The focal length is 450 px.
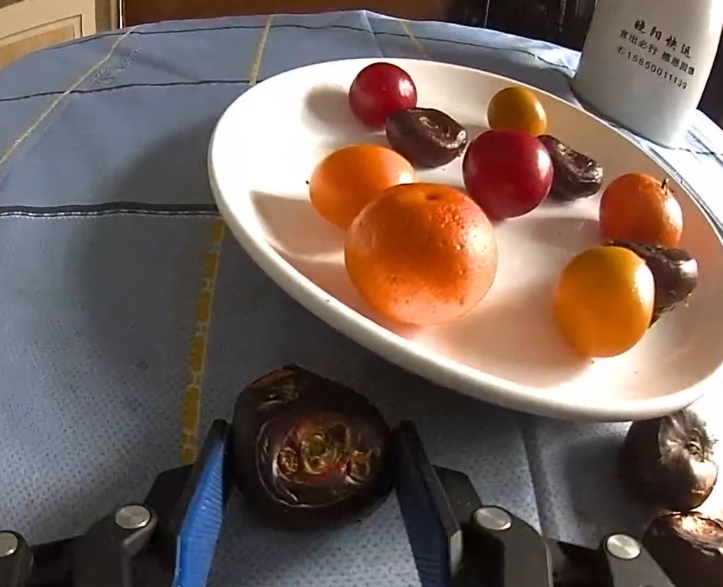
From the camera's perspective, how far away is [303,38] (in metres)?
0.389

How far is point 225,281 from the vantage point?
16.3 centimetres

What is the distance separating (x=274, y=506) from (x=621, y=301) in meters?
0.120

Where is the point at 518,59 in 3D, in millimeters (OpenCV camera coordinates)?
(185, -268, 441)

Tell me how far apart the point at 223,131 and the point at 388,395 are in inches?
4.71

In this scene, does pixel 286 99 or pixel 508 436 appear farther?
pixel 286 99

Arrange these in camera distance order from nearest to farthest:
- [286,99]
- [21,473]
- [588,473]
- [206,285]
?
1. [21,473]
2. [588,473]
3. [206,285]
4. [286,99]

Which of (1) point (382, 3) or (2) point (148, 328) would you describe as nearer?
(2) point (148, 328)

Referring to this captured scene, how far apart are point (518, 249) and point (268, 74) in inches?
9.53

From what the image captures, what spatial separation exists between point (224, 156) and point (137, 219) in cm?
5.8

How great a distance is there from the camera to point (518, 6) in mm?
896

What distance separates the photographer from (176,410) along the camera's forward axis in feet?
0.412

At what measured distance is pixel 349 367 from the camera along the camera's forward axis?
14.5cm

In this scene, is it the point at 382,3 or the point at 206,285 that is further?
the point at 382,3

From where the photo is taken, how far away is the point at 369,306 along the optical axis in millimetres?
140

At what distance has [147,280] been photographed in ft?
0.520

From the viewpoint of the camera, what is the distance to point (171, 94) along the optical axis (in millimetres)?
276

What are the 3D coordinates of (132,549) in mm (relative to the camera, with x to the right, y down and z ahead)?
(-39, 44, 61)

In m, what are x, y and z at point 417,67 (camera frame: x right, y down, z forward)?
(0.039, -0.148, 0.266)

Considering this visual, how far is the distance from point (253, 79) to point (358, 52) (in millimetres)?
123

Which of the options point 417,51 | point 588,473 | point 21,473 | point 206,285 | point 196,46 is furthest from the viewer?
point 417,51

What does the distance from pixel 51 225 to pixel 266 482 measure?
16.6 centimetres

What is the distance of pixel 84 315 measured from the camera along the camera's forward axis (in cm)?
14.3
